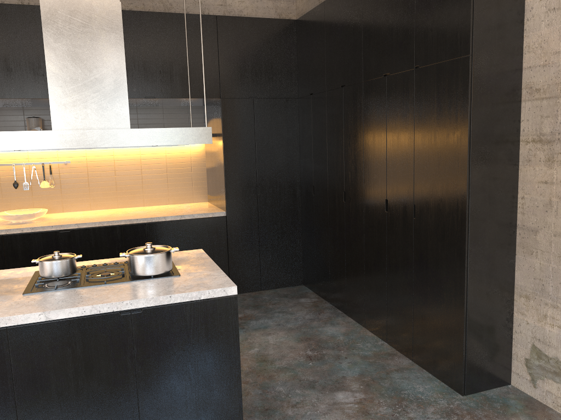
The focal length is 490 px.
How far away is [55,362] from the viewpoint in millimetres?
2308

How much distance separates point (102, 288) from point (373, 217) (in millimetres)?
2319

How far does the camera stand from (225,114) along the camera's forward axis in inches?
205

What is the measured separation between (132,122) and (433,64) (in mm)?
3846

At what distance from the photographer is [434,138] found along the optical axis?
3260mm

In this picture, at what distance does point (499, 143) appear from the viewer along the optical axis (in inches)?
120

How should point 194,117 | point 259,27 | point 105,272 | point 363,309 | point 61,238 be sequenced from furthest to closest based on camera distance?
point 194,117
point 259,27
point 61,238
point 363,309
point 105,272

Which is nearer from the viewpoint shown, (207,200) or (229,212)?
(229,212)

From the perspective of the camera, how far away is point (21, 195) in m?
5.54

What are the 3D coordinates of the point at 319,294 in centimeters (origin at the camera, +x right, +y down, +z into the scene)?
(43, 93, 532)

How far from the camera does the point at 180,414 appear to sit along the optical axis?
255cm

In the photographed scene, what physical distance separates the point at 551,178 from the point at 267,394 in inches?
89.4

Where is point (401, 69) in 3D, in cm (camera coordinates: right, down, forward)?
(88, -103, 355)

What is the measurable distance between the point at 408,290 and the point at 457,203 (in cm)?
90

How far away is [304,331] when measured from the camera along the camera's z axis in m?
4.36

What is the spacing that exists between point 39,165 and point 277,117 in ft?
9.13

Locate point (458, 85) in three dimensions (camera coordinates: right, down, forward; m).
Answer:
(1.10, -0.77, 3.00)

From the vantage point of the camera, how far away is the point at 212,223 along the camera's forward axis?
5.30 m

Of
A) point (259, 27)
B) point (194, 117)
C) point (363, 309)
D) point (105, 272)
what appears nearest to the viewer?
point (105, 272)

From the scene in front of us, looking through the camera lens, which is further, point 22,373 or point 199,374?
point 199,374

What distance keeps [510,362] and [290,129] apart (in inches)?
128

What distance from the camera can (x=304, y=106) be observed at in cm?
530

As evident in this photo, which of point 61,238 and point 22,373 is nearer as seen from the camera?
point 22,373
